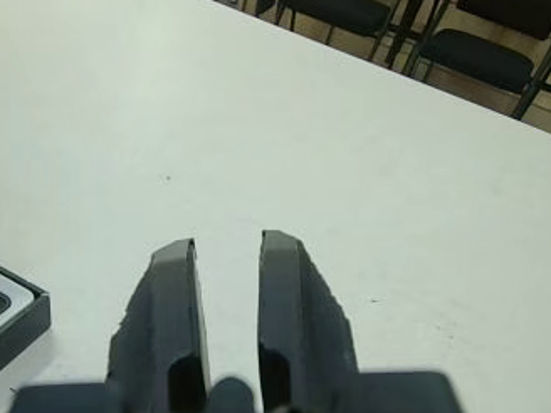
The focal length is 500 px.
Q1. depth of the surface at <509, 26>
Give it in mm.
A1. 2399 millimeters

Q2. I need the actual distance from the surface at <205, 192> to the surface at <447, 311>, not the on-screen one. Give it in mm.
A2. 164 millimeters

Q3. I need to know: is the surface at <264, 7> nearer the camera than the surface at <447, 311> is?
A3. no

